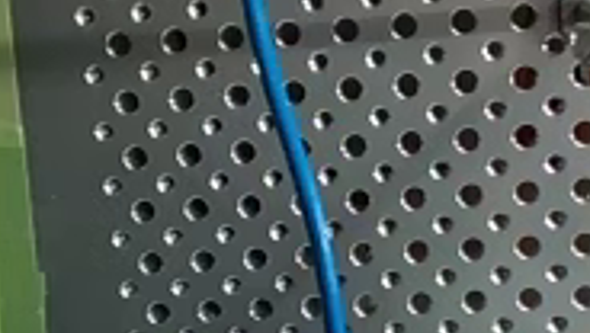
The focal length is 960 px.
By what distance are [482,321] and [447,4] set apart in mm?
114

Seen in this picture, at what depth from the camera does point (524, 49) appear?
0.328 m

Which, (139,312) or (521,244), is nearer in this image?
(521,244)

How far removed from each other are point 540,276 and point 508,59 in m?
0.079

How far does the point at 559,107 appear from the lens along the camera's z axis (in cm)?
33.6

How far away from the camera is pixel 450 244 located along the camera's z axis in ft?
1.132

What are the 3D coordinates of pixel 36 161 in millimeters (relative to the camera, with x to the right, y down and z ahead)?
(-94, -1, 364)

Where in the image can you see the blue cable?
(280, 116)

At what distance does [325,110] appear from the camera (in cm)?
34.2

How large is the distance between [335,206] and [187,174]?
0.180ft

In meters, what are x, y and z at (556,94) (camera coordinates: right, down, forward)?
(0.089, -0.025, 0.330)

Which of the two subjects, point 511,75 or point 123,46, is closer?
point 511,75

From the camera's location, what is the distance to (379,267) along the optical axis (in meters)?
0.351

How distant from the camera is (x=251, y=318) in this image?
1.190 ft

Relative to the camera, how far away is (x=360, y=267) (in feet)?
1.155

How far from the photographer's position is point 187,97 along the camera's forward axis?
354 millimetres

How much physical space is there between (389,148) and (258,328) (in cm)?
8.5
